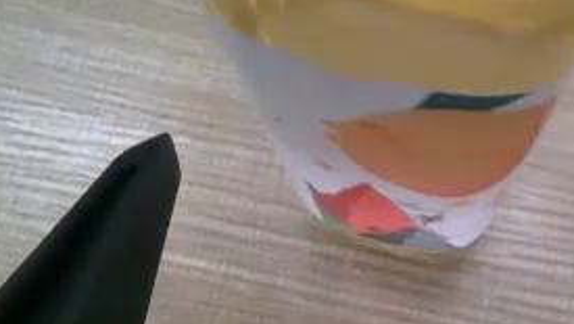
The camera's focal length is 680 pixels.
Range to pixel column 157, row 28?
9.9 in
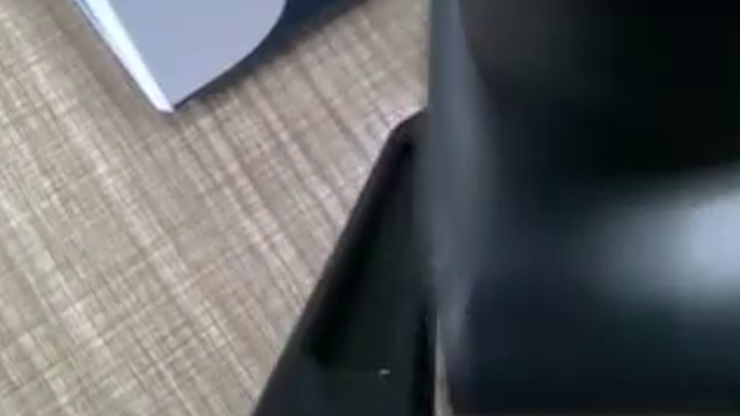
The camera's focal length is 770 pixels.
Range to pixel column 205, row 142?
6.7 in
